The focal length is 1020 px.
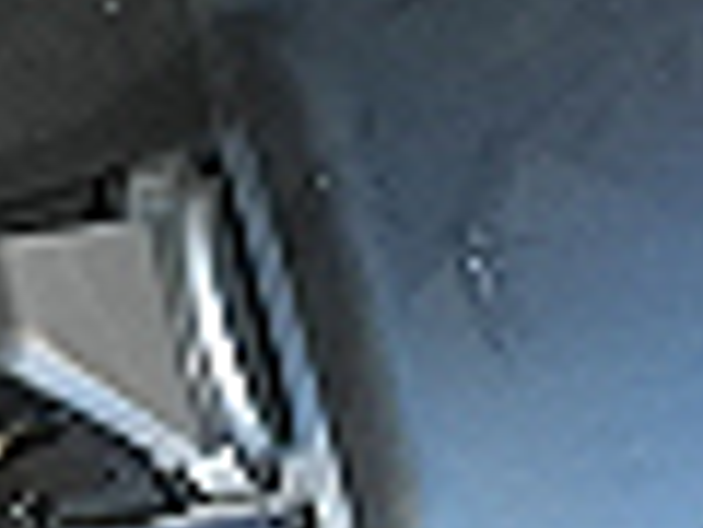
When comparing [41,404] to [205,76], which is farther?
[205,76]

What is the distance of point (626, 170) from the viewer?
0.39 metres

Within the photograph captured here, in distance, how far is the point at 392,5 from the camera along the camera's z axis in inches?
16.12

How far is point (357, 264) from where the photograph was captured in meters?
0.40

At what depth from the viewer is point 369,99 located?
40.8 centimetres

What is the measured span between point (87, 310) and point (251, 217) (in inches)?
4.35

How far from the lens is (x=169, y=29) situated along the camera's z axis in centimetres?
44.8

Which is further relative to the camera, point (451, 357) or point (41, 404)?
point (451, 357)

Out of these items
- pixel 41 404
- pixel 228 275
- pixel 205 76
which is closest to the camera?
pixel 41 404

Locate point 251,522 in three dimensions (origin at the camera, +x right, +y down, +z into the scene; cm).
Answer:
(-4.2, 10.7, 43.5)

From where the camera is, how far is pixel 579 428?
1.282ft

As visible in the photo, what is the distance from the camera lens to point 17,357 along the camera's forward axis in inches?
9.43

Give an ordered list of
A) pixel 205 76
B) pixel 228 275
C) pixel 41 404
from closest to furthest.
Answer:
pixel 41 404, pixel 228 275, pixel 205 76

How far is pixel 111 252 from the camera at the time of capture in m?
0.29

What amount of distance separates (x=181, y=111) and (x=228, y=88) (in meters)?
0.04

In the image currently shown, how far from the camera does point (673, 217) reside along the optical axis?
15.41 inches

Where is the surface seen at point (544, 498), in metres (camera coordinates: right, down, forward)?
(0.064, 0.081, 0.391)

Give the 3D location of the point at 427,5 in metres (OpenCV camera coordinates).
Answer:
(0.028, -0.100, 0.407)

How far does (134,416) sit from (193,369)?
0.04 meters

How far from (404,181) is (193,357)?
0.407 feet

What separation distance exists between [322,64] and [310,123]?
0.02 metres

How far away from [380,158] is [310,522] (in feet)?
0.49
